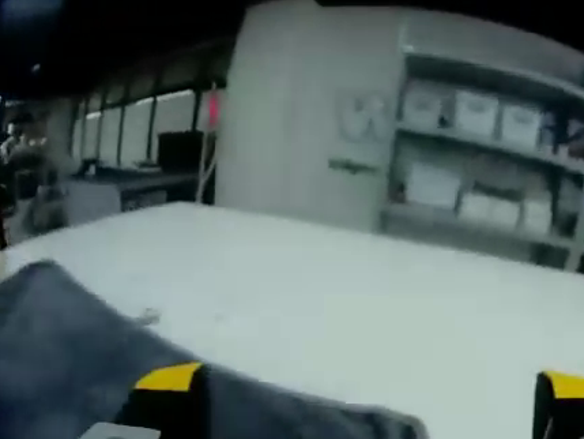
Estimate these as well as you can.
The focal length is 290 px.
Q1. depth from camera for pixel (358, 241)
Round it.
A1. It's 76 cm away.

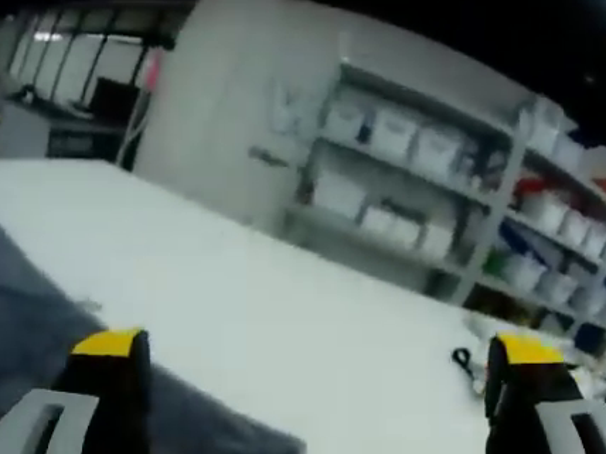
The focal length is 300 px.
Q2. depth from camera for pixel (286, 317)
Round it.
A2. It's 58 cm away.

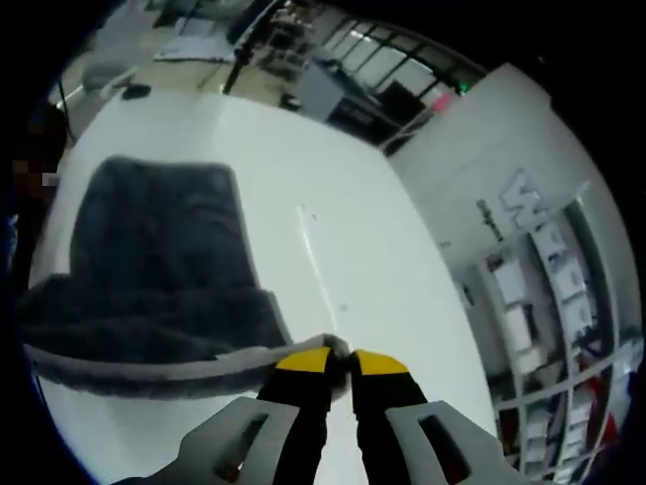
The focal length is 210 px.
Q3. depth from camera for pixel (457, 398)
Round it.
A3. It's 46 cm away.

